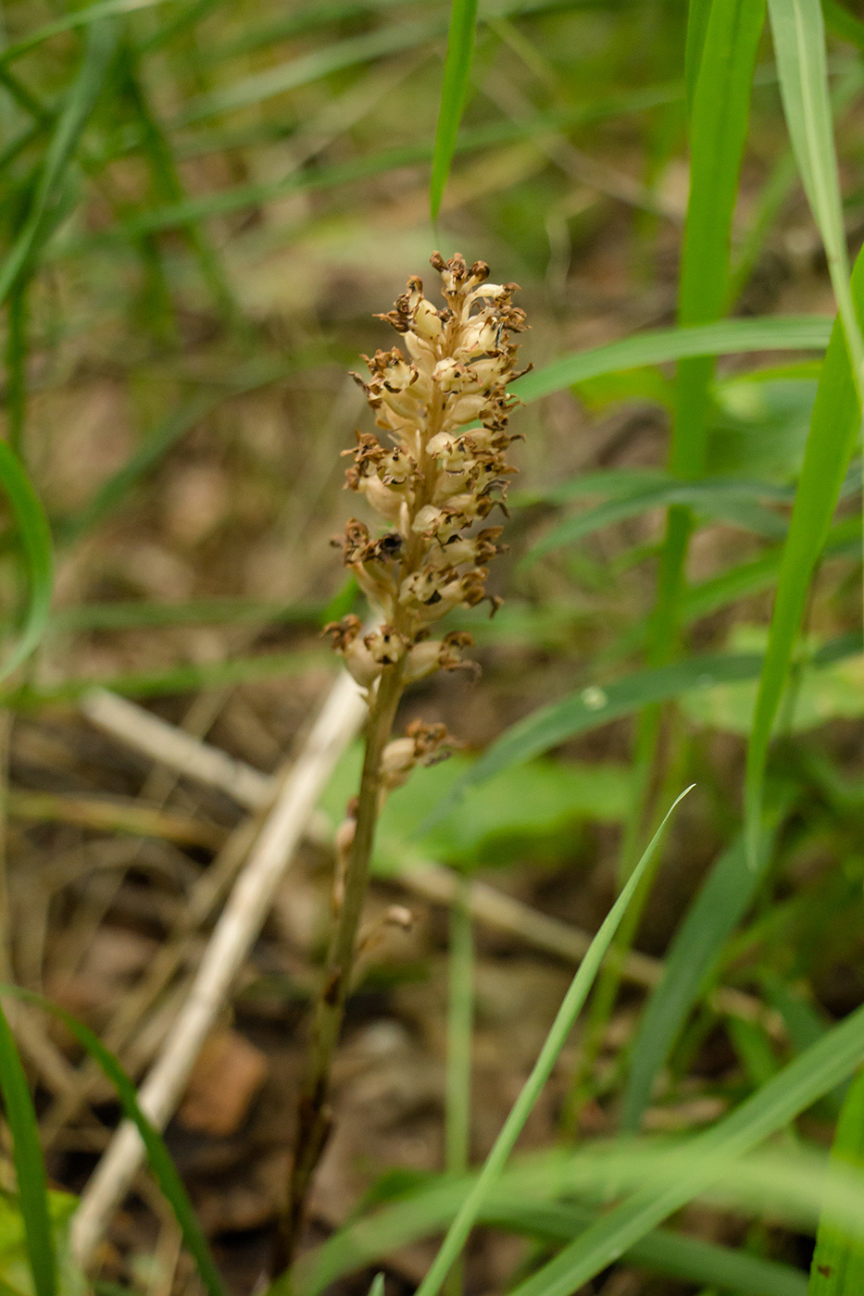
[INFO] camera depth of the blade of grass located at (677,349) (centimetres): 30.0
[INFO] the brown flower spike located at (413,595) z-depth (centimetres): 27.7
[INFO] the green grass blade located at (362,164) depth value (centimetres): 49.5
